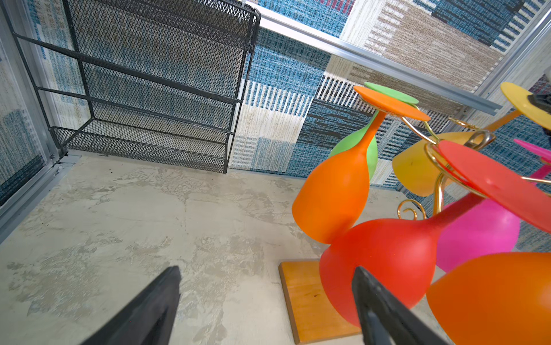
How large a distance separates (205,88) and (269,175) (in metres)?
0.308

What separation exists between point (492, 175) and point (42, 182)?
2.256 ft

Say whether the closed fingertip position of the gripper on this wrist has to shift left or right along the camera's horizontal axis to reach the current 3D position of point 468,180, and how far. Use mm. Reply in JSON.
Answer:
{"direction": "right", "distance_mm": 114}

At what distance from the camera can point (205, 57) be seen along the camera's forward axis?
455 mm

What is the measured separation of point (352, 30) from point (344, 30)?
2.2cm

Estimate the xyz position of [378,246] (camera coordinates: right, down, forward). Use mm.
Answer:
(102, 66, 171)

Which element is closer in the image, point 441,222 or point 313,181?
point 441,222

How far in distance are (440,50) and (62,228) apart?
96.8 cm

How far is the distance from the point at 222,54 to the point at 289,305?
1.670ft

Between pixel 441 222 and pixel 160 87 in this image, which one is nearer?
pixel 441 222

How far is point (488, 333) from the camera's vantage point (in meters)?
0.177

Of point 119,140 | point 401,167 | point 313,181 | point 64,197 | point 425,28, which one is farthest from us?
point 425,28

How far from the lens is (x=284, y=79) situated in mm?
520

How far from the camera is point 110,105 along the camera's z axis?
0.451m

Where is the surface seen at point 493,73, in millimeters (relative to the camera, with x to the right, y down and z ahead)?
(725, -274, 611)

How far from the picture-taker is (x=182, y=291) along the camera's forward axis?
320 mm

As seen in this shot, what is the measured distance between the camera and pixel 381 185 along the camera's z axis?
0.847m

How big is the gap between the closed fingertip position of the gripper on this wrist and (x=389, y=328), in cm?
5.3

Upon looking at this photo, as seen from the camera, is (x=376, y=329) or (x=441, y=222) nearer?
(x=376, y=329)

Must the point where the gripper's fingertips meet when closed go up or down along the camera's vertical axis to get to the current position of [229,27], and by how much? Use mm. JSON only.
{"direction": "up", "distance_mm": 308}

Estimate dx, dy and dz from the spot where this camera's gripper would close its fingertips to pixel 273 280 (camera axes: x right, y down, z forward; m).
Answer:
(0.019, 0.157, 0.284)

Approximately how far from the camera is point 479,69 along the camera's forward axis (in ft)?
1.977

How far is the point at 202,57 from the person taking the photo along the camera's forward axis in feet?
1.491

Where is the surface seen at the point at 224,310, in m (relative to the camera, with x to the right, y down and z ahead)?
(-0.065, 0.221, 0.317)

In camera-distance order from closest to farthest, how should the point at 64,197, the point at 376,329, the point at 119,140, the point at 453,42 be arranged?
the point at 376,329 → the point at 64,197 → the point at 119,140 → the point at 453,42

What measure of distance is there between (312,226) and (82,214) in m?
0.428

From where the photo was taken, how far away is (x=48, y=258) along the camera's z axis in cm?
30.4
